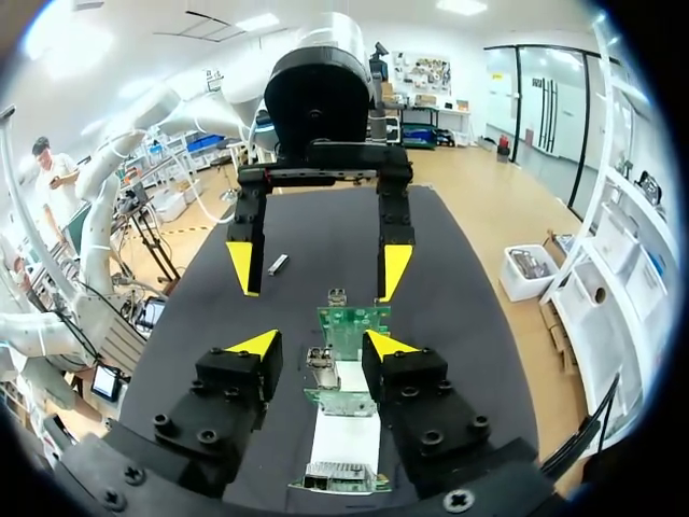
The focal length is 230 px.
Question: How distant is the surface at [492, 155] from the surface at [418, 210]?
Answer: 399.8 cm

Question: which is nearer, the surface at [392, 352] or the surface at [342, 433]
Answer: the surface at [392, 352]

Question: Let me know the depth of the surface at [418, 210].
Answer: 56.1 cm

